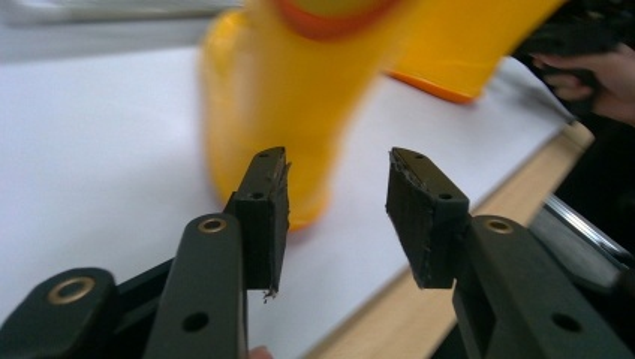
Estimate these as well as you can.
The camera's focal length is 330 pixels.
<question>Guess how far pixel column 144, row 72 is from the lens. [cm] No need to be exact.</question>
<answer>It's roughly 22 centimetres from the lens.</answer>
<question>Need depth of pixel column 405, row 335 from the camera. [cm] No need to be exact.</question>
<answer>Approximately 16 centimetres.</answer>
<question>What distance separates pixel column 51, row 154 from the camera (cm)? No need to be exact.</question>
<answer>That's 16 centimetres.</answer>
